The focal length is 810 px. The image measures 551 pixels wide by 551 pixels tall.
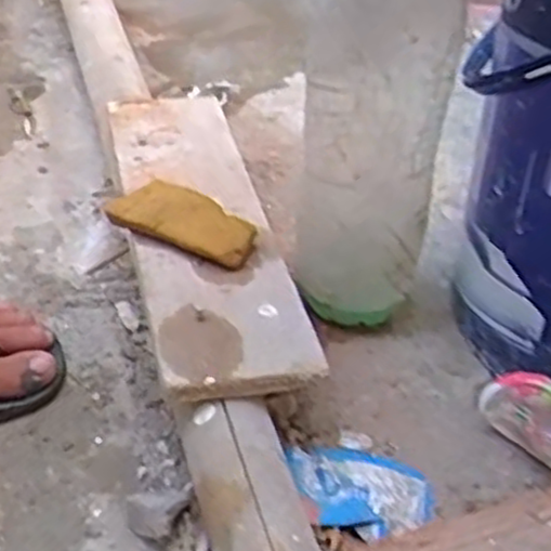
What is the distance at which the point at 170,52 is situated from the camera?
970 millimetres

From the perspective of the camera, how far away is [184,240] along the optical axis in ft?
1.807

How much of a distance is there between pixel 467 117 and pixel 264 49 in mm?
283

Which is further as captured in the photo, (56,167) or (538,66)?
(56,167)

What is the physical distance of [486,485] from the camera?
501mm

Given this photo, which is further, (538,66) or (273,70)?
(273,70)

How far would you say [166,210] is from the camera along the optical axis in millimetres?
560

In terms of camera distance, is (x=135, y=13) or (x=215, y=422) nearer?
(x=215, y=422)

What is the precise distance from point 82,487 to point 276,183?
37.3 cm

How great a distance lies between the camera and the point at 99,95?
0.758m

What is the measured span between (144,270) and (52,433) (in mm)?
125

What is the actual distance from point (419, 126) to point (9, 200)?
396mm

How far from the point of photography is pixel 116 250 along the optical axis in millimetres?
669

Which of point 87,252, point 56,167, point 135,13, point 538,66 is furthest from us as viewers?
point 135,13

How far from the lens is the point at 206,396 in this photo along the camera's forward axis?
46.9cm

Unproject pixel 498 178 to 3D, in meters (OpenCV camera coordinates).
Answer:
(0.140, -0.061, 0.513)

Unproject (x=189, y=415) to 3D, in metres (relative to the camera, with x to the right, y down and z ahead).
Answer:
(-0.051, 0.083, 0.475)

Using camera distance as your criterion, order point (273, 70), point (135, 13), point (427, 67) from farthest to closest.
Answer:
point (135, 13) → point (273, 70) → point (427, 67)

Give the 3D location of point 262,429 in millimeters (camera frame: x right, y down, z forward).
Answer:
(-8, 92, 478)

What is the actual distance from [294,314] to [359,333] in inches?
3.90

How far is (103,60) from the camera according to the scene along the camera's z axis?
79.7 cm

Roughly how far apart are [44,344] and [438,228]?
35.8cm

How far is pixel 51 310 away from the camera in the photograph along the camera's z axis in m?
0.621
